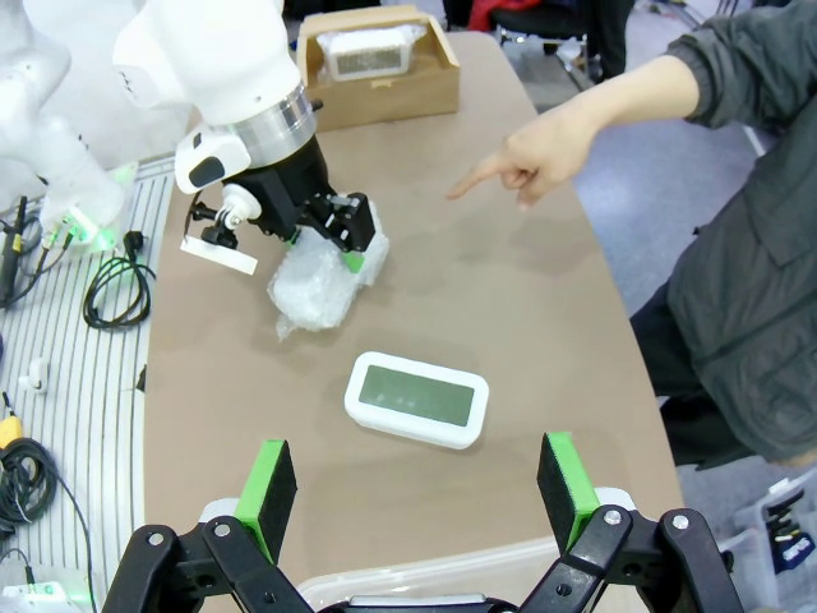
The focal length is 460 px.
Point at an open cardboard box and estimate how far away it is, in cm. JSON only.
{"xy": [382, 83], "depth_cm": 62.5}
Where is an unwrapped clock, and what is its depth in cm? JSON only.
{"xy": [418, 399], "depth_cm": 44.3}
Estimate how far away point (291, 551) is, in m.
0.420
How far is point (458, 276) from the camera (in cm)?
55.9
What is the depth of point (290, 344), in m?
0.526
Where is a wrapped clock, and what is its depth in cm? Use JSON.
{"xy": [314, 287], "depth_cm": 46.8}
